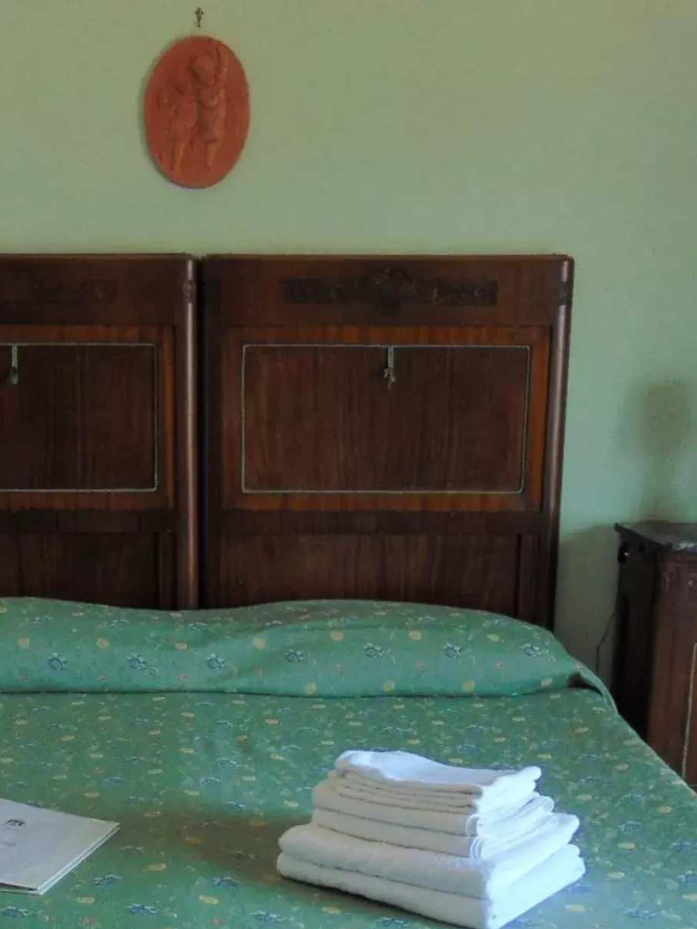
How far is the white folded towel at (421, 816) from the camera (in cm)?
145.7
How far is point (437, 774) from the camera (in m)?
1.53
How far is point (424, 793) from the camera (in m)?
1.47
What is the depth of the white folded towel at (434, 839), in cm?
145.2
